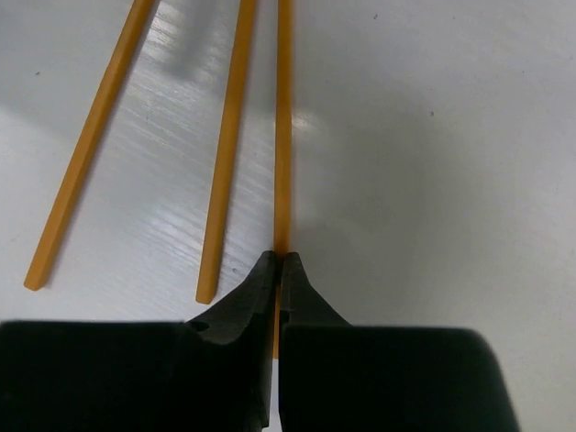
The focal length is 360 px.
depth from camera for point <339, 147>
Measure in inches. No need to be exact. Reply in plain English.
The camera sees point <339, 147> at a depth of 5in.
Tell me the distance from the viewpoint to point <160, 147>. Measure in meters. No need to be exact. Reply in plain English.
Point <160, 147> appears at a camera distance of 0.15m.
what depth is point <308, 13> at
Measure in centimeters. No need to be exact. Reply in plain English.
Point <308, 13> appears at a camera distance of 13cm.
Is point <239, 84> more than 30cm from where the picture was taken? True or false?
False.
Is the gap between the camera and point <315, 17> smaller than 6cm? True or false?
False.
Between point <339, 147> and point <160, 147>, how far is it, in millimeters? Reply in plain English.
As the crow flies, point <160, 147> to point <339, 147> is 72mm.
